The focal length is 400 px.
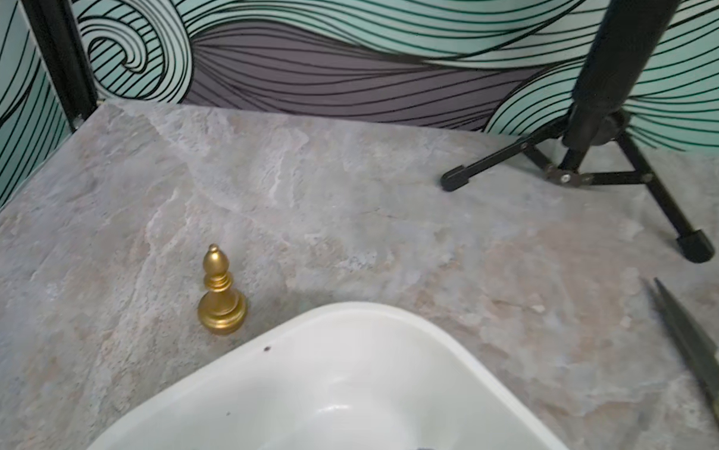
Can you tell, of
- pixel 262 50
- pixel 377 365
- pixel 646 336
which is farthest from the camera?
pixel 262 50

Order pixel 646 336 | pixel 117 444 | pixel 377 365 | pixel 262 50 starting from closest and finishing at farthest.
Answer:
pixel 117 444, pixel 377 365, pixel 646 336, pixel 262 50

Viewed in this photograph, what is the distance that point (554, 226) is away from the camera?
36.0cm

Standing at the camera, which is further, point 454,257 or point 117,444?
point 454,257

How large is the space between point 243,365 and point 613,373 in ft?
0.765

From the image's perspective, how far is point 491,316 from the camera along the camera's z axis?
28.6 cm

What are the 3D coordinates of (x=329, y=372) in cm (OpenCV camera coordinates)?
(-1.6, 6.9, 19.6)

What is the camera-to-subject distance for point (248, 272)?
0.937ft

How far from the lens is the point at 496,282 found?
1.014ft

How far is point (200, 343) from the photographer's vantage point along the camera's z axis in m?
0.233

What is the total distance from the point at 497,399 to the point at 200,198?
10.90 inches

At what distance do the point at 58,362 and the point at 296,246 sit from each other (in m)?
0.174

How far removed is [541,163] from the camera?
38.3 cm

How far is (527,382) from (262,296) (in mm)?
174

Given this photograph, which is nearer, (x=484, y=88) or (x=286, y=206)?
(x=286, y=206)

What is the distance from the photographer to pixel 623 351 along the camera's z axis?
0.278m

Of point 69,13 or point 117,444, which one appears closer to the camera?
point 117,444

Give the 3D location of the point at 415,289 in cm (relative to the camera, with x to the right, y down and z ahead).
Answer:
(3.8, 4.5, 29.6)

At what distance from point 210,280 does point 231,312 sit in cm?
2.9

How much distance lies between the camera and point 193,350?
228 millimetres

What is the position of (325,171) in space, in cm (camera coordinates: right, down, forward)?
(-3.6, -4.7, 39.1)

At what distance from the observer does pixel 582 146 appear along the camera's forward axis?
340 mm

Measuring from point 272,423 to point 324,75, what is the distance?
0.341 m
